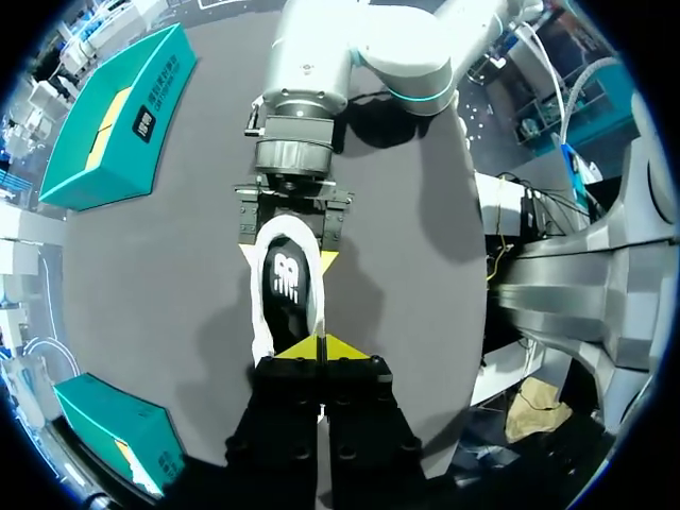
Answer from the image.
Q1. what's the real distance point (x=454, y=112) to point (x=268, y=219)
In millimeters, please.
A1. About 453 mm.

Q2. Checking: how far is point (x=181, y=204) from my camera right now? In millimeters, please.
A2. About 299 mm.

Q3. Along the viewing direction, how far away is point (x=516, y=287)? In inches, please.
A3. About 19.9 in.

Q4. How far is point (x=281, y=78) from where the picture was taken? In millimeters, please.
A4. About 170 mm.

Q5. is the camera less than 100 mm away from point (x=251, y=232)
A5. No.

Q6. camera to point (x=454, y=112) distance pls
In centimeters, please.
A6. About 37.1 cm.

